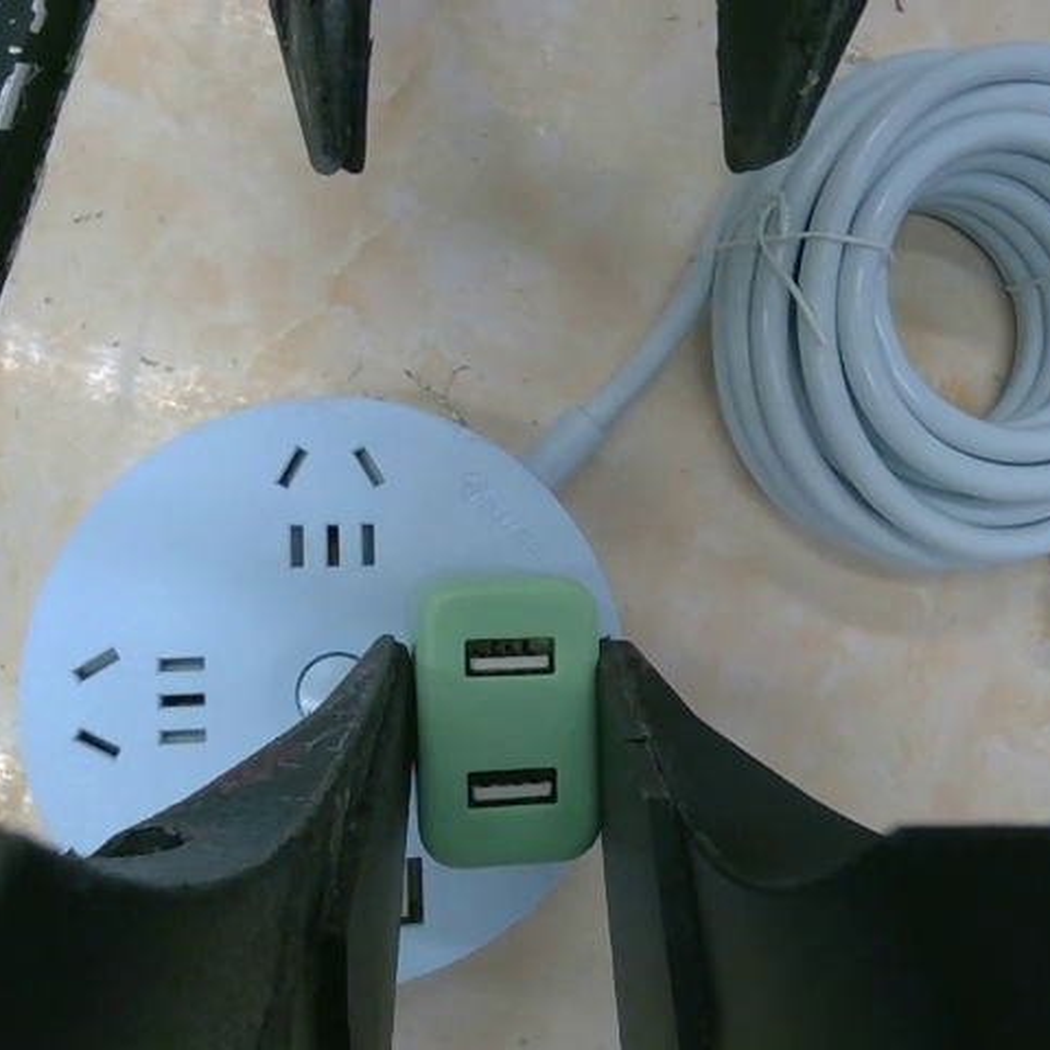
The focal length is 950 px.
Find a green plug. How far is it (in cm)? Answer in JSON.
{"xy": [506, 755], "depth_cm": 12.9}
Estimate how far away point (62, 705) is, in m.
0.162
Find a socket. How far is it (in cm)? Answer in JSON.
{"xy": [204, 569], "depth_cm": 16.8}
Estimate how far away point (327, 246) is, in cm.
20.1
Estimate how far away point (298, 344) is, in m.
0.199
